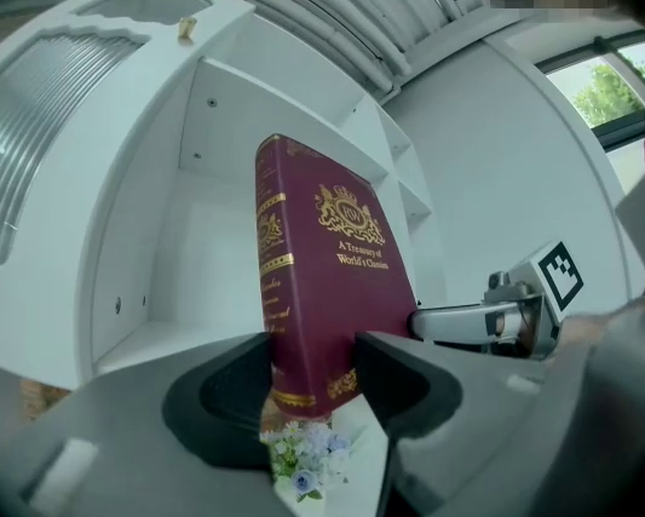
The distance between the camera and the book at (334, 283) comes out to 11 cm.
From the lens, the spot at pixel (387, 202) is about 36 cm away.
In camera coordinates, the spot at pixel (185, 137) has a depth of 22 cm.
